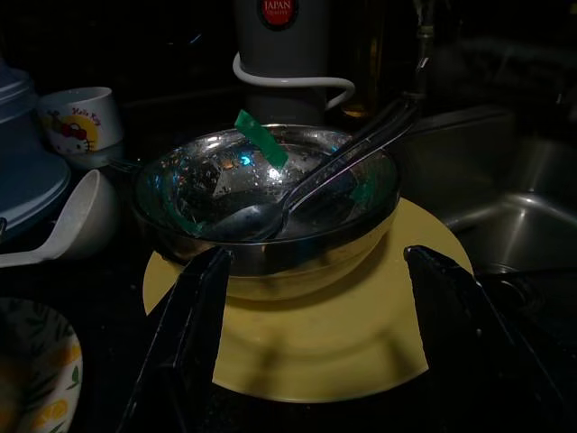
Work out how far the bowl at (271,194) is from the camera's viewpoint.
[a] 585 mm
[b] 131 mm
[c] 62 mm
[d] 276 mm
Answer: d
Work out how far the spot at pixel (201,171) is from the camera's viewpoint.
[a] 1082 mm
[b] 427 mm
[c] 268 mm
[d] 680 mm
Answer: c
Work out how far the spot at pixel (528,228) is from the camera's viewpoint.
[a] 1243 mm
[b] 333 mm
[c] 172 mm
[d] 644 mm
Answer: d
